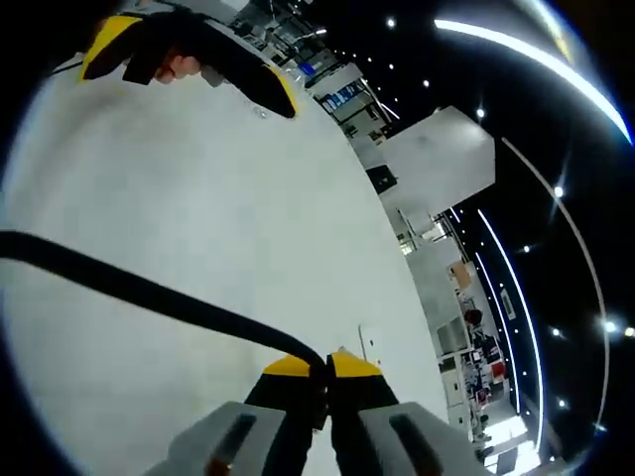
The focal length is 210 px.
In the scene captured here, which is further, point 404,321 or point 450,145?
point 450,145

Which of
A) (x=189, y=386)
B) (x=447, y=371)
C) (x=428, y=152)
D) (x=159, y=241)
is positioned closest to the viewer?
(x=189, y=386)

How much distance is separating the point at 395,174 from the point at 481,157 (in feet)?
4.40

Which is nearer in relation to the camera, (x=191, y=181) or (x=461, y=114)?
(x=191, y=181)

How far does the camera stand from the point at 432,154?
2.31 meters

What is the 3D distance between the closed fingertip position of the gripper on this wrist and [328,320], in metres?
0.11

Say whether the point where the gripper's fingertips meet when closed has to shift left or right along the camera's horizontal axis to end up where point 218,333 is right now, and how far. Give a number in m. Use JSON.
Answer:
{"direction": "left", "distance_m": 0.082}

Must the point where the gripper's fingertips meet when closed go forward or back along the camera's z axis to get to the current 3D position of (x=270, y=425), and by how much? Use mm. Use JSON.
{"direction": "back", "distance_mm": 79}

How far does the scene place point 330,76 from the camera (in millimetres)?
5101

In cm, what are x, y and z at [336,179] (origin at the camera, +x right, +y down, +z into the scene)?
(4.4, -19.4, 55.1)

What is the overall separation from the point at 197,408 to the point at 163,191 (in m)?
0.16

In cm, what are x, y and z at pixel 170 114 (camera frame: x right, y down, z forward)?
(-17.3, -15.7, 15.5)

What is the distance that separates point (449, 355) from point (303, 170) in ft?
6.70

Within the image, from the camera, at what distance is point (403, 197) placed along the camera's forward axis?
103.55 inches

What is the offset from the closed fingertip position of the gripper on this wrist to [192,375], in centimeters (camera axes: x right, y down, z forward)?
(-8.9, 2.1, -3.4)

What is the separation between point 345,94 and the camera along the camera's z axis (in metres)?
5.78

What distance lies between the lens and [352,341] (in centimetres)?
25.4

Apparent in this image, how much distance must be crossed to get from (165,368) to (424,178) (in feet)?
9.46

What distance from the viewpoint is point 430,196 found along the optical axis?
2657mm

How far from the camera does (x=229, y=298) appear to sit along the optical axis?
146 millimetres

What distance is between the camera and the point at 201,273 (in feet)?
0.45

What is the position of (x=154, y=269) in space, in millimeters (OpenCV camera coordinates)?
(-108, 12, 104)

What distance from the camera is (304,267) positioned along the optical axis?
246 mm

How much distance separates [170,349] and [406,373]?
1.365ft

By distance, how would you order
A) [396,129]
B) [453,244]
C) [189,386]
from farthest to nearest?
[396,129]
[453,244]
[189,386]

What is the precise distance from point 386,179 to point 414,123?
4.257 ft

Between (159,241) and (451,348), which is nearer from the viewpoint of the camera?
(159,241)
